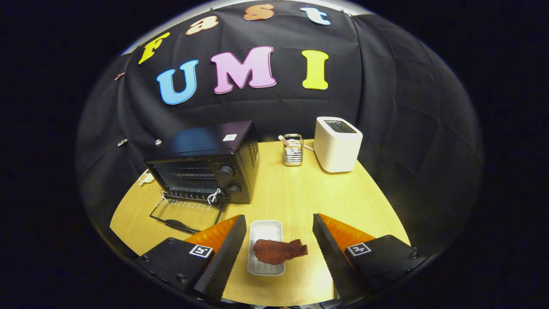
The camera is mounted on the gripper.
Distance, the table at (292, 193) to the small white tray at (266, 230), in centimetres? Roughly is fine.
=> Roughly 16 centimetres
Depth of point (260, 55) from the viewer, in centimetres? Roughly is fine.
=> Roughly 56 centimetres
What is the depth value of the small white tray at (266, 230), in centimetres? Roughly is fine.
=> Roughly 27 centimetres
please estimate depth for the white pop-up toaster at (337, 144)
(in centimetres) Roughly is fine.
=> Roughly 39 centimetres
